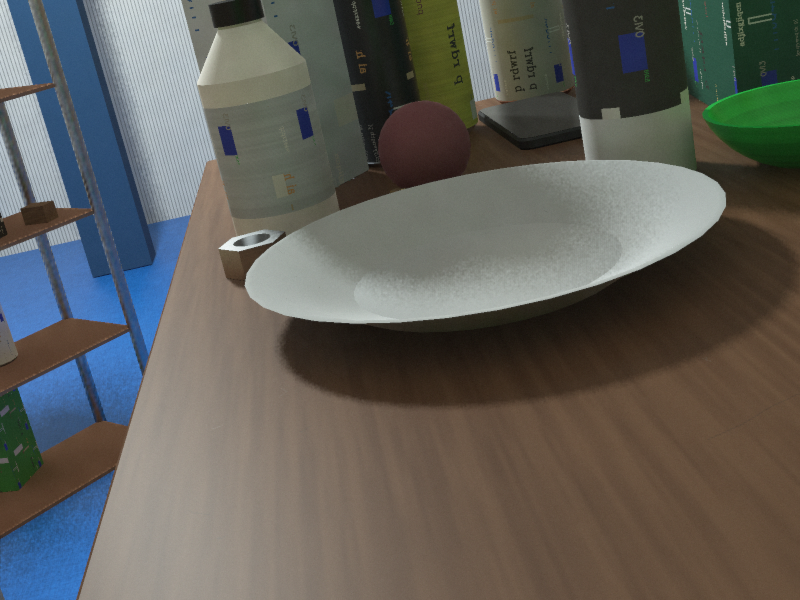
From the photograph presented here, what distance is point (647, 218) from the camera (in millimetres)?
508

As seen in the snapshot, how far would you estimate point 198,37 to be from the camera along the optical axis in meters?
0.72

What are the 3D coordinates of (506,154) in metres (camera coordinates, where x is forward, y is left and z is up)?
(0.735, -0.072, 0.098)

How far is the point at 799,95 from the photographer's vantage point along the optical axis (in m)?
0.62

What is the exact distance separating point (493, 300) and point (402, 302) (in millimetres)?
44

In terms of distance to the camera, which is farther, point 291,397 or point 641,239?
point 641,239

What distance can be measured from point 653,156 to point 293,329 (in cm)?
22.5

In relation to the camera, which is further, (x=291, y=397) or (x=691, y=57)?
(x=691, y=57)

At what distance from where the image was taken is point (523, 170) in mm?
592

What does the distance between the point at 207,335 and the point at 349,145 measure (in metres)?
0.28

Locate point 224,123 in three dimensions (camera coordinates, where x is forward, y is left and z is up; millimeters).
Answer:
(625, 100, 101)

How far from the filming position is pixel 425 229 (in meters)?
0.57

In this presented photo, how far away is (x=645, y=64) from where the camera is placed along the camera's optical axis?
56.9cm

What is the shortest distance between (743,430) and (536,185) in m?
0.27

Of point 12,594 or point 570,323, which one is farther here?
point 12,594

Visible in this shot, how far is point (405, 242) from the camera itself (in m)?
0.56

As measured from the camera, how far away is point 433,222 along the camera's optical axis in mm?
577
